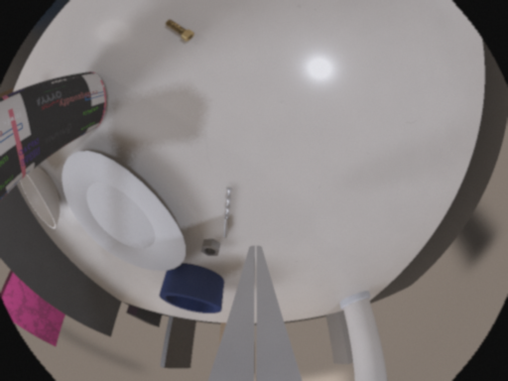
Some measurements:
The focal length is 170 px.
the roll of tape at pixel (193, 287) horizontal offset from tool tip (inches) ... 3.1 to the left
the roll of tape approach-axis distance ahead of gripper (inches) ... 0.4
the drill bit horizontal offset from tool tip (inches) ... 1.0 to the left
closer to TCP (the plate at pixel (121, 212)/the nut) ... nut
